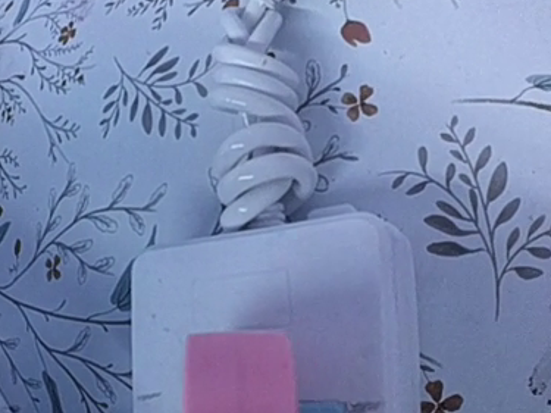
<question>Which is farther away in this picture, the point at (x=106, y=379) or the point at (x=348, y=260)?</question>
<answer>point at (x=106, y=379)</answer>
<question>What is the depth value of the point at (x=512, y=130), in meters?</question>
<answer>0.132</answer>
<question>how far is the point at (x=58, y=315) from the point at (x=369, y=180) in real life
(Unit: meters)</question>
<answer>0.142</answer>
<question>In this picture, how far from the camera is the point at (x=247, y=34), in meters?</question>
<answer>0.155</answer>
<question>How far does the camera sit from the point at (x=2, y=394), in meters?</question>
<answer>0.207</answer>
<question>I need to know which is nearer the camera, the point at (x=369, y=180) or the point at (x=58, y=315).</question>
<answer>point at (x=369, y=180)</answer>
